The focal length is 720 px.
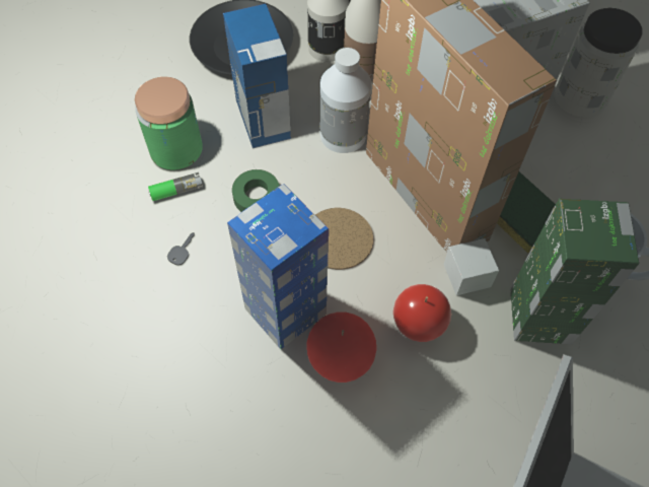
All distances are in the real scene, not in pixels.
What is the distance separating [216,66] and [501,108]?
1.718 ft

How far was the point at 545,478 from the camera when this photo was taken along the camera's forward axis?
64.9 cm

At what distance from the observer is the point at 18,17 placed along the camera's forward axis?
112.4 cm

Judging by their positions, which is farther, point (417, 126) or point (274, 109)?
point (274, 109)

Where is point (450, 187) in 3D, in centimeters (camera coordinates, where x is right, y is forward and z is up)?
(14.5, 82.5, 6.5)

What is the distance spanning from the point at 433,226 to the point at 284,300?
25.9 centimetres

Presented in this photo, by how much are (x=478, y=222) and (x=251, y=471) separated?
386 millimetres

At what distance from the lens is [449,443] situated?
0.801 meters

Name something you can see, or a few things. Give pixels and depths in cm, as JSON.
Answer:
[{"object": "coaster", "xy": [346, 237], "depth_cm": 92.6}, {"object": "box", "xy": [259, 74], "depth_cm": 87.9}, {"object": "jar", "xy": [597, 62], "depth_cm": 93.6}]

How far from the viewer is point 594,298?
29.59 inches

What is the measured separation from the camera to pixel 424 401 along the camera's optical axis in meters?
0.824

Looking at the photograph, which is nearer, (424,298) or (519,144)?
(519,144)

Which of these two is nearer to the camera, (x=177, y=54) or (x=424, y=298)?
(x=424, y=298)

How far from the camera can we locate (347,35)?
95.4 centimetres

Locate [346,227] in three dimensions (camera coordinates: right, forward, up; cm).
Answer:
(2.8, 93.3, 2.1)

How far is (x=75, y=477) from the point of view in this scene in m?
0.777

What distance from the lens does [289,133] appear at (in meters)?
0.997

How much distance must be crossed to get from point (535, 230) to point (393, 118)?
0.759 feet
